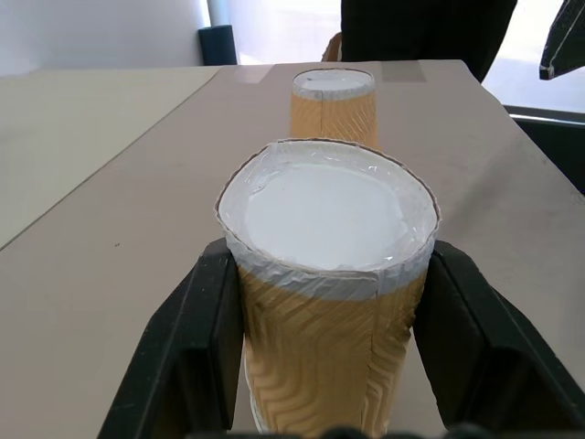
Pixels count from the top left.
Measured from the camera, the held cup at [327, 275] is 63mm away.
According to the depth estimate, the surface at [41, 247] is 241mm from the camera.
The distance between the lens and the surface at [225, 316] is 66mm.
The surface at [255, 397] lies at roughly 95mm from the camera.
